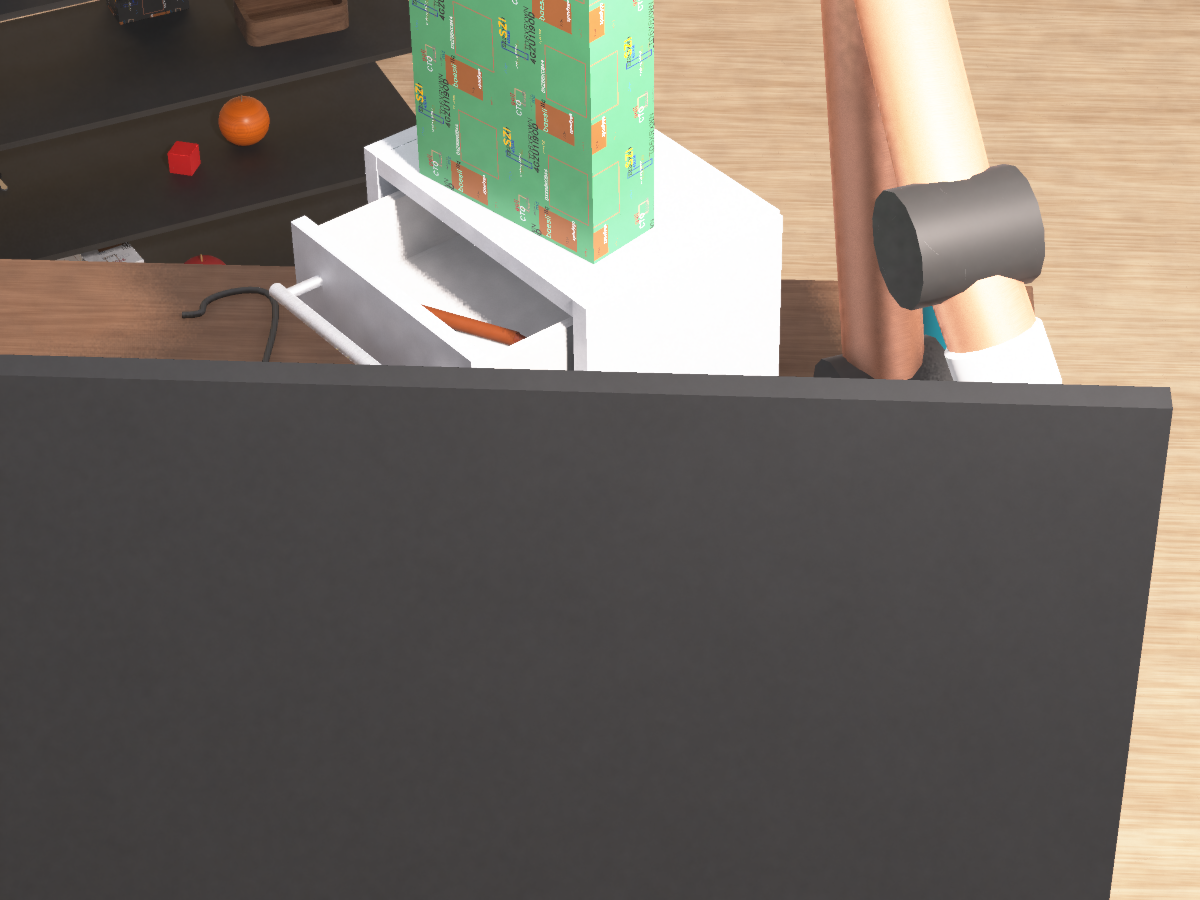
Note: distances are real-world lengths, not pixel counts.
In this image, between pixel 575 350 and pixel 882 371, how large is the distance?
34.2 centimetres

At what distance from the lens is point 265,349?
2531mm

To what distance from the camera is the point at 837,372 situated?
226.5 centimetres

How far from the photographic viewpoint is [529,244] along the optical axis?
2.03m

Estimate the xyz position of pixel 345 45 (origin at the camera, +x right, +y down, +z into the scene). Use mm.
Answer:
(-326, -518, 3876)

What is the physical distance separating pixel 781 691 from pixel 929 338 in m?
0.52

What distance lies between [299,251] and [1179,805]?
1.55 meters

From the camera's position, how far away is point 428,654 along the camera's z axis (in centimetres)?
185.8

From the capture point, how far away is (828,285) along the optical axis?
102.33 inches

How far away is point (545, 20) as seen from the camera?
192.6cm

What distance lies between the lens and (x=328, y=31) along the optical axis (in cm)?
390.0

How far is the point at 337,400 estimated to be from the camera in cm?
173.9

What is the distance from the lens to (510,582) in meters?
1.82

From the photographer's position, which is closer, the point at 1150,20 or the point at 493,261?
the point at 493,261

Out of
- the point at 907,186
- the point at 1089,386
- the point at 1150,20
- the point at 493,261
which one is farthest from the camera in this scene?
the point at 1150,20

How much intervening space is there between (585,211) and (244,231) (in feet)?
7.35

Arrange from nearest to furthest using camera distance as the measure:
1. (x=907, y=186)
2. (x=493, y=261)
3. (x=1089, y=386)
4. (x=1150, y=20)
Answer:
(x=1089, y=386), (x=907, y=186), (x=493, y=261), (x=1150, y=20)

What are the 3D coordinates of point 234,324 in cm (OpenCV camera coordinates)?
(-31.0, -10.6, 256.8)

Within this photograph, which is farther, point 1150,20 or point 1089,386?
point 1150,20

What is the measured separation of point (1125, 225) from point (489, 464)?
2.55m

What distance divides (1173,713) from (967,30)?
59.24 inches

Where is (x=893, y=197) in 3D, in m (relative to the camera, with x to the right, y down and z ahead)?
(0.190, -0.163, 1.958)
